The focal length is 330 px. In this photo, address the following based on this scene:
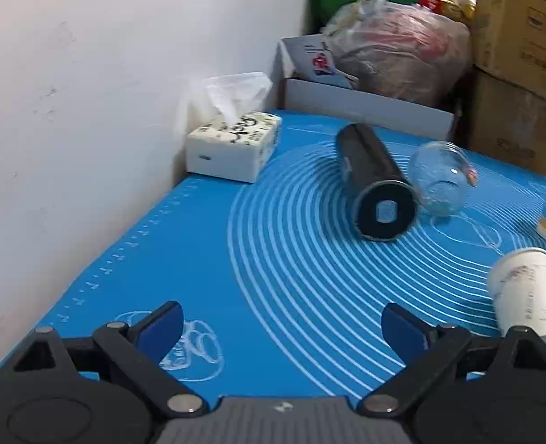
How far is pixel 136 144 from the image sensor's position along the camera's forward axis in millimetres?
318

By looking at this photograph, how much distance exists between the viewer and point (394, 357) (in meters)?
0.206

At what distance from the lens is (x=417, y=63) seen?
0.614 m

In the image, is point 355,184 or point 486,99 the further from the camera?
point 486,99

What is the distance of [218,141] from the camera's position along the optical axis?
0.376 metres

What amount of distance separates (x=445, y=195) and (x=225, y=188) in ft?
0.832

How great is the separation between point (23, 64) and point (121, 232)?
0.203 metres

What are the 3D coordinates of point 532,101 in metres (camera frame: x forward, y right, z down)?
(0.534, 0.573, -0.272)

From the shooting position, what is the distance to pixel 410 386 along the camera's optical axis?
2.49 inches

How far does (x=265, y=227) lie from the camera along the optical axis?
12.81 inches

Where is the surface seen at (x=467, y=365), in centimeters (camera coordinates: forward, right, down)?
(8.1, 5.8, 4.3)

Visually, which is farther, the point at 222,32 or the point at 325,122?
the point at 325,122

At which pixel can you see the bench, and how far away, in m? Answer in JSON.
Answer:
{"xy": [194, 248], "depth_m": 0.291}

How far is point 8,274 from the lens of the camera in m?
0.191

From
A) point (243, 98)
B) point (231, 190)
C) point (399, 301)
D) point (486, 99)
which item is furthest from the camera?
point (486, 99)

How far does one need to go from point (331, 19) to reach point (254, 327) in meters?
0.800

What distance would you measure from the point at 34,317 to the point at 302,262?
24.2cm

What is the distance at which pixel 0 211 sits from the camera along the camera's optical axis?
0.178m
